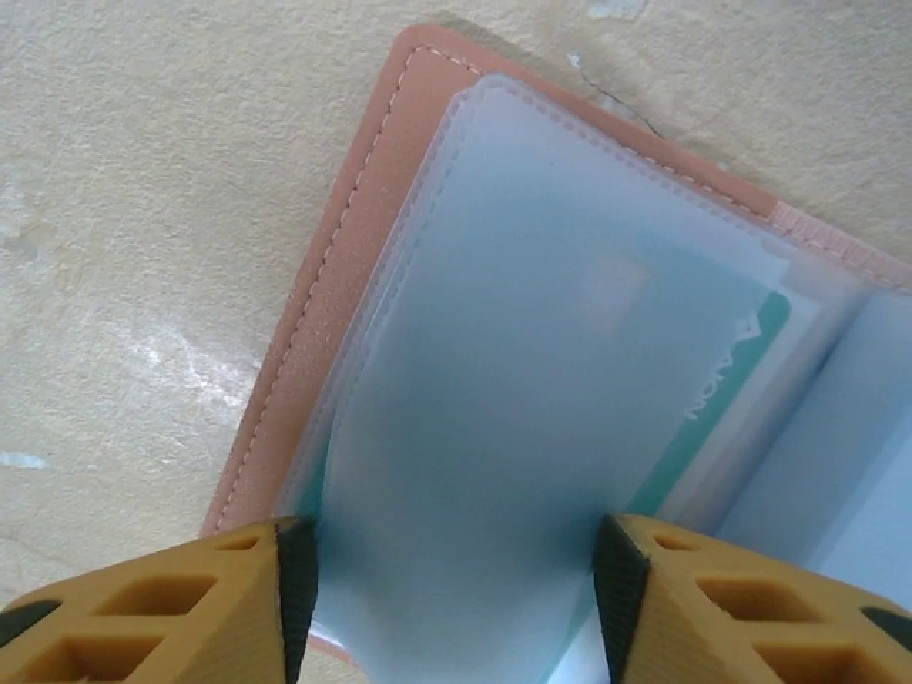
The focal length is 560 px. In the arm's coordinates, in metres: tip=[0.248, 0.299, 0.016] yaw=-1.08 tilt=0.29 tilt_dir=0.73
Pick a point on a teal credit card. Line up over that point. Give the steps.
Teal credit card: pixel (758, 331)
Where the gripper would land: (456, 541)
Gap right in the image ~ 0.044 m
Gap up in the image ~ 0.036 m
Image right, in the arm's axes = (cos(yaw), sin(yaw)) = (cos(-1.08), sin(-1.08)) = (0.471, -0.882)
Image up, in the arm's axes = (-sin(yaw), cos(yaw)) = (0.882, 0.471)
Move = gap right * image right + gap up * image up = 0.044 * (0.471, -0.882) + 0.036 * (0.882, 0.471) = (0.052, -0.022) m
Goal = tip + move = (0.248, 0.299) + (0.052, -0.022) = (0.300, 0.277) m
Length of the move = sqrt(0.052**2 + (-0.022)**2) = 0.056 m
Already lined up (within 0.02 m)? 0.056 >= 0.02, so no
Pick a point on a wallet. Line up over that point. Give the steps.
Wallet: pixel (552, 324)
Where the gripper would land: (456, 541)
Gap right in the image ~ 0.014 m
Gap up in the image ~ 0.038 m
Image right, in the arm's axes = (cos(yaw), sin(yaw)) = (cos(-1.08), sin(-1.08)) = (0.471, -0.882)
Image up, in the arm's axes = (-sin(yaw), cos(yaw)) = (0.882, 0.471)
Move = gap right * image right + gap up * image up = 0.014 * (0.471, -0.882) + 0.038 * (0.882, 0.471) = (0.040, 0.006) m
Goal = tip + move = (0.248, 0.299) + (0.040, 0.006) = (0.288, 0.305) m
Length of the move = sqrt(0.040**2 + 0.006**2) = 0.040 m
Already lined up (within 0.02 m)? 0.040 >= 0.02, so no
